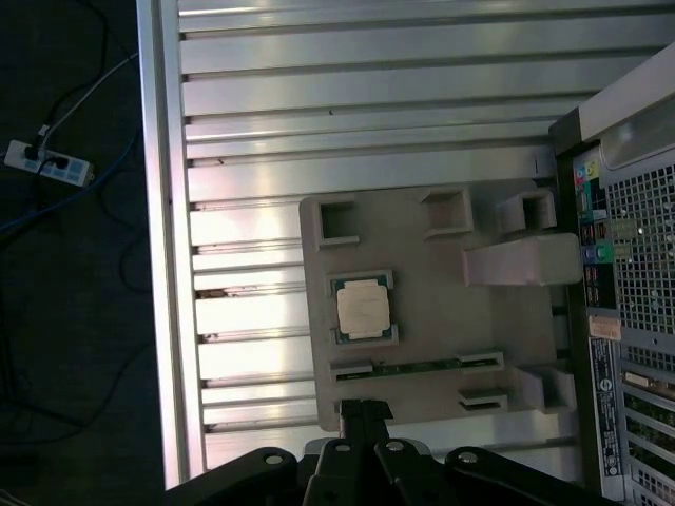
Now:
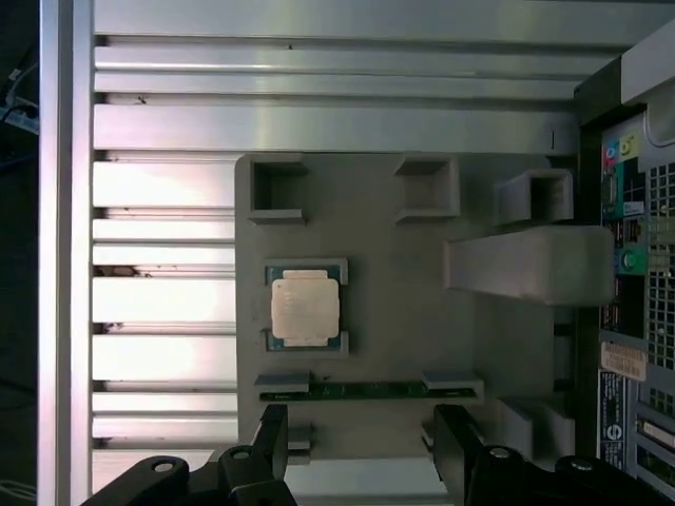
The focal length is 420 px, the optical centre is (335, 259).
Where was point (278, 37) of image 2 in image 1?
[320, 106]
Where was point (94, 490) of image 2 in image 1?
[208, 466]
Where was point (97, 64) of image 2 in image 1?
[187, 138]
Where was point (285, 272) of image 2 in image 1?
[346, 283]
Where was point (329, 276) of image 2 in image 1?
[379, 283]
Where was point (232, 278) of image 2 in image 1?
[302, 292]
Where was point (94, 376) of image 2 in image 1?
[201, 377]
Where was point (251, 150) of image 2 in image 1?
[308, 193]
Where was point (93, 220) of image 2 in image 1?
[192, 256]
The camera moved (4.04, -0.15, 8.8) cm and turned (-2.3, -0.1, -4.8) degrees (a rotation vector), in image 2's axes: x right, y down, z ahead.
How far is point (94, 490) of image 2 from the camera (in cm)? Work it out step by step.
Match in image 1: (208, 466)
Lens distortion: small
Corrected for the turn = (208, 466) rotated by (2.3, 0.1, 4.8) degrees = (195, 434)
Disparity in x = 195 - 94 = 101 px
Pixels from centre = 195 - 335 = -140 px
Depth = (focal length · move right - pixels from centre · move ahead) / disparity = (420 · 4.04 - (-140) · 8.8) / 101 = (1696.8 - (-1232)) / 101 = 2928.8 / 101 = 29.0 cm
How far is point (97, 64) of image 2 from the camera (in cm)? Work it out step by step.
Match in image 1: (187, 138)
Lens distortion: small
Corrected for the turn = (187, 138) rotated by (2.3, 0.1, 4.8) degrees = (197, 107)
Disparity in x = 197 - 97 = 100 px
Pixels from centre = 197 - 335 = -138 px
Depth = (focal length · move right - pixels from centre · move ahead) / disparity = (420 · 4.04 - (-138) · 8.8) / 100 = (1696.8 - (-1214.4)) / 100 = 2911.2 / 100 = 29.1 cm
